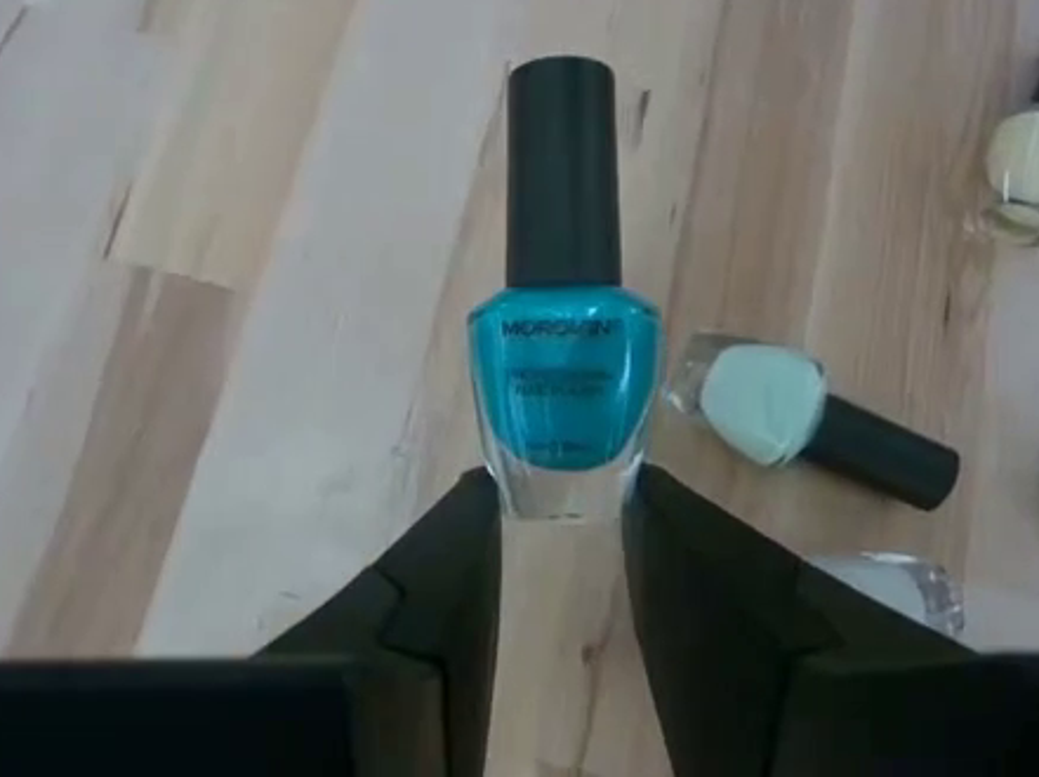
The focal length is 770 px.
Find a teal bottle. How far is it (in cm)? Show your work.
Location: (564, 337)
Edge pixels: (565, 57), (565, 519)
Span in the image = 519 − 57 = 462 px
Real span ≈ 6.5 cm
Depth = focal length × real span / span in the image = 770 × 6.5 / 462 = 10.8 cm
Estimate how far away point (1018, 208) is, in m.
0.187
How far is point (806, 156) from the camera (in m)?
0.198
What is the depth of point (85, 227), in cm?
19.0
